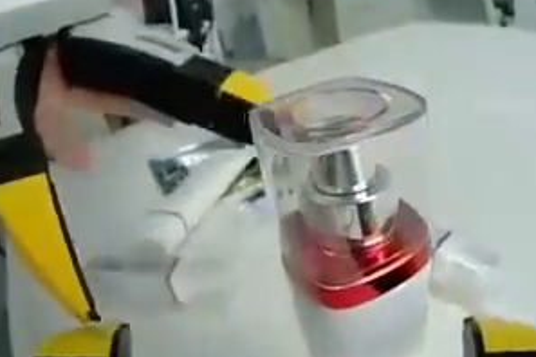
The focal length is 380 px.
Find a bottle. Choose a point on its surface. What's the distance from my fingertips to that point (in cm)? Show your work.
Where the fingertips would meet: at (329, 314), depth ≈ 12.8 cm
Bottle: at (341, 143), depth ≈ 8.0 cm
Ahead = object depth - fingertip depth = 8.0 - 12.8 = -4.8 cm
Right of the fingertips ≈ -0.2 cm
Down from the fingertips ≈ -5.8 cm
Total distance = sqrt(ahead^2 + right^2 + down^2) = sqrt((-4.8)^2 + (-0.2)^2 + (-5.8)^2) = 7.5 cm
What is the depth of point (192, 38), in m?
0.72
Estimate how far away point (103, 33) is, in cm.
16.9
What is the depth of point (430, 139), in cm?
42.0
